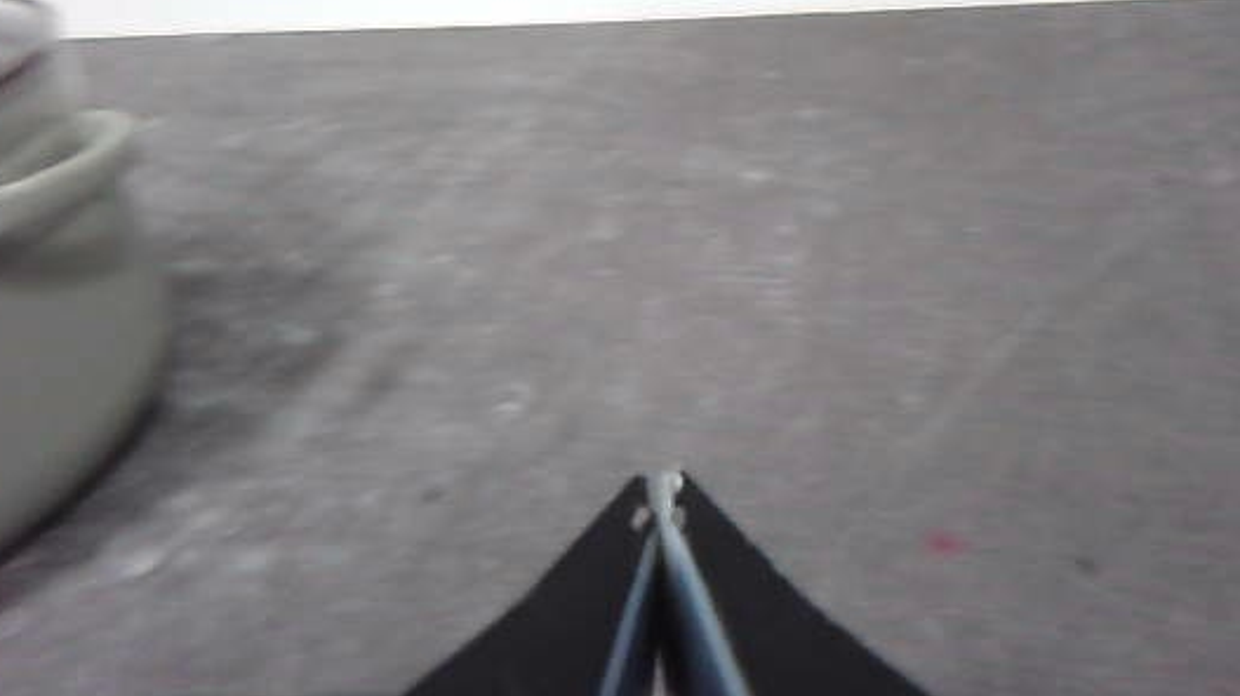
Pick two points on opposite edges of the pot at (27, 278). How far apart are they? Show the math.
Real size ≈ 17.5 cm
Opposite edges: (28, 1), (28, 527)
Size in pixels = 527 - 1 = 526 px
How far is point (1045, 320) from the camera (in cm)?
39.3
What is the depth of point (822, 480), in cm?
33.0
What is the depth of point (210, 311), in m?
0.46
